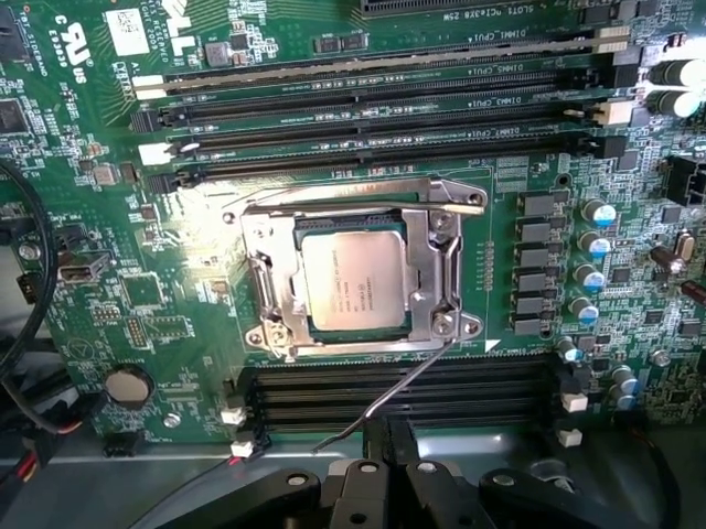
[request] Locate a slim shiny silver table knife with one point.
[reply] not in view
[request] Length of the straight line joining the surface at (x=652, y=259) and the surface at (x=574, y=379) in meters?
[reply] ~0.057 m
[request] How far off is the thin load lever near (x=403, y=384) from whoever took this picture in meters?
[reply] ~0.193 m
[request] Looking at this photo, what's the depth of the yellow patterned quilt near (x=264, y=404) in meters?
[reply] no yellow patterned quilt in this image
[request] Range to the surface at (x=141, y=499) in meters?
[reply] ~0.204 m
[request] I need the actual distance from the surface at (x=521, y=135) to the green motherboard near (x=134, y=285), not the on-screen one. Give it in meters.
[reply] ~0.168 m
[request] Does this frame include the cpu? Reply YES or NO.
[reply] YES
